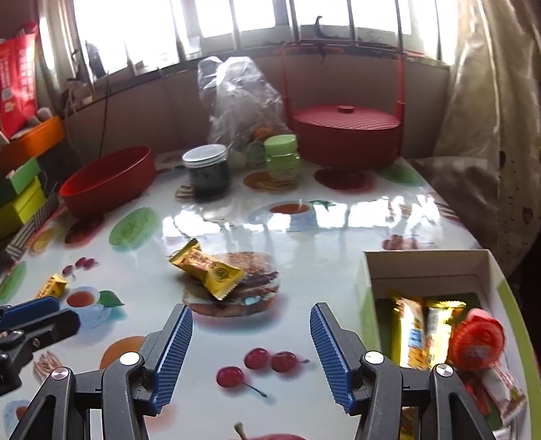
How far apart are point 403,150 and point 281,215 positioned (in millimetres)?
504

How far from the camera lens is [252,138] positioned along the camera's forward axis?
0.436 meters

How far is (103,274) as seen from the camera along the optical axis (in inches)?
10.12

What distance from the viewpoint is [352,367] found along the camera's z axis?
68mm

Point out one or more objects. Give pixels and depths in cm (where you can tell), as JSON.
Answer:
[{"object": "round red snack", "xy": [476, 339]}, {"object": "glossy table", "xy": [209, 226], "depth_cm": 31.2}]

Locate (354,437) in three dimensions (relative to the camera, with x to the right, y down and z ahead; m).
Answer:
(0.060, 0.140, 0.113)

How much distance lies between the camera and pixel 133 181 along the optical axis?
397 millimetres

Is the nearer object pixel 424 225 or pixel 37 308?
pixel 37 308

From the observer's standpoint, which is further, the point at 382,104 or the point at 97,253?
the point at 382,104

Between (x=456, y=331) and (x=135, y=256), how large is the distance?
340 millimetres

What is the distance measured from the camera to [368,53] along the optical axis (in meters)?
0.494

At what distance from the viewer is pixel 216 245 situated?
0.282 metres

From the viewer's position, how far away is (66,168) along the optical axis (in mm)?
558

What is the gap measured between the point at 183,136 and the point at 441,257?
23.75 inches

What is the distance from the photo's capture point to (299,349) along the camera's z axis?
17.5cm

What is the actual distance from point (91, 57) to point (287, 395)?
32.60 inches

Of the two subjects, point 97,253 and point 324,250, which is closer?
point 324,250

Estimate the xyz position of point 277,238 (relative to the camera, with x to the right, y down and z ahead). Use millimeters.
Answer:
(8, 21, 282)
